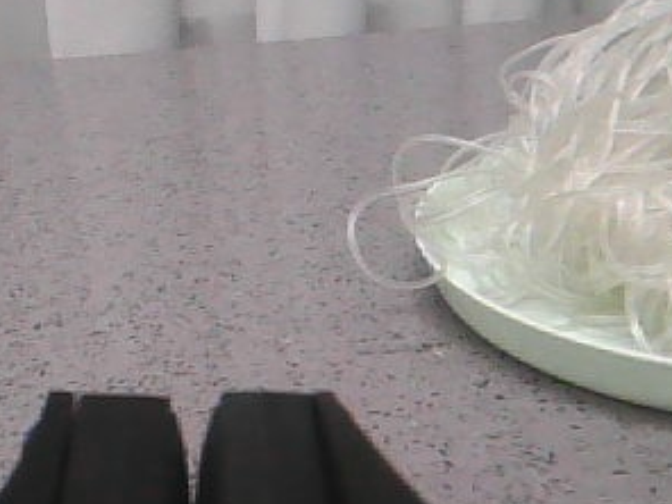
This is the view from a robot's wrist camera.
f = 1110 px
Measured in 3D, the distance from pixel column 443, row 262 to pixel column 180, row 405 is 9.5 cm.
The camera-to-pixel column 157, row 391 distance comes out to 31.4 cm.
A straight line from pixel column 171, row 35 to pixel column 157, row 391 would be 44.1 cm long.
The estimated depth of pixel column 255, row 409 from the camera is 11.2 cm.
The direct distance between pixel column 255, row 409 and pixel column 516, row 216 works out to 25.1 cm.
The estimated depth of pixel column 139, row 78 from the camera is 63.8 cm.
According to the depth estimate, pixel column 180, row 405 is 30.7 cm from the camera.
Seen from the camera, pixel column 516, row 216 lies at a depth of 35.3 cm.
